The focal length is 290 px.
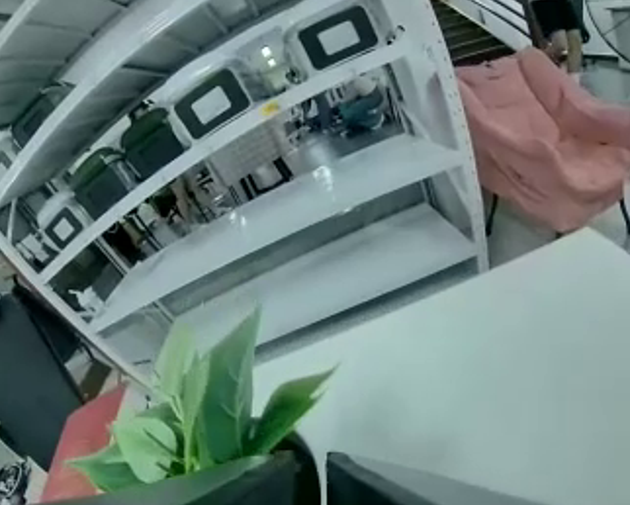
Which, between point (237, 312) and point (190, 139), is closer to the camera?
point (190, 139)

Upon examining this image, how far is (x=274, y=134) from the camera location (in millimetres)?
2575

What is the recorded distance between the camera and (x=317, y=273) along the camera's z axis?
5.443ft

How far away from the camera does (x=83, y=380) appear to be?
1.985m

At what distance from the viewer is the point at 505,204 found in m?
1.575

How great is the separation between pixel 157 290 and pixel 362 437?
4.249ft

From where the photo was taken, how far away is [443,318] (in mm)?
283

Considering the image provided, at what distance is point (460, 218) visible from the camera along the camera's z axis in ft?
4.580

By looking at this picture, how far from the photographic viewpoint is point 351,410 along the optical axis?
24.2 cm

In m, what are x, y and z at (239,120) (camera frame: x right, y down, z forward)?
(-0.238, -0.433, 0.925)

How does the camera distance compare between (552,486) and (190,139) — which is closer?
(552,486)

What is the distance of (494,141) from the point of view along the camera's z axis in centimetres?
110.0

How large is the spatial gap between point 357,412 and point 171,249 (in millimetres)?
1694

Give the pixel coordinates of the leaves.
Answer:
[194,402]

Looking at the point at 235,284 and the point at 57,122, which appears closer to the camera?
the point at 57,122

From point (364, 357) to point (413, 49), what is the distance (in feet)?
3.360

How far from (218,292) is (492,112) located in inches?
75.41

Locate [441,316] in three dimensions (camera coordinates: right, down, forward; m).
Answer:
(0.132, 0.063, 0.287)
